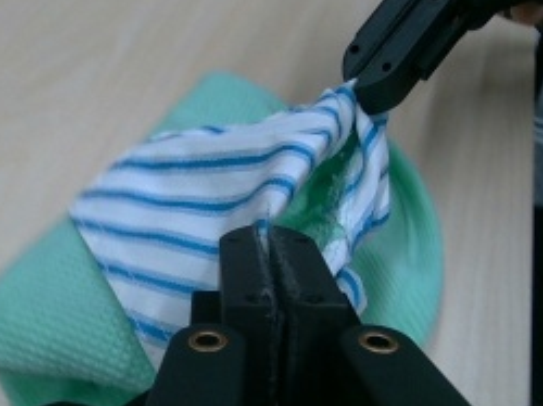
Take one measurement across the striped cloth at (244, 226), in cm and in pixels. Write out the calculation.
Physical span ≈ 9.7 cm
Endpoints: (100, 266), (387, 187)
Apparent span = sqrt((387 - 100)^2 + (266 - 187)^2) = 298 px
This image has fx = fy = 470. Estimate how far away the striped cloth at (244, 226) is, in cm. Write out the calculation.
Depth = focal length * physical span / apparent span = 470 * 9.7 / 298 = 15.3 cm
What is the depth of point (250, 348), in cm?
7.9
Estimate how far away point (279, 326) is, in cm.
8.2
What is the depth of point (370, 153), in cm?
15.7
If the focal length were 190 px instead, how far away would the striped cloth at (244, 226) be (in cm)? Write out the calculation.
Depth = focal length * physical span / apparent span = 190 * 9.7 / 298 = 6.2 cm
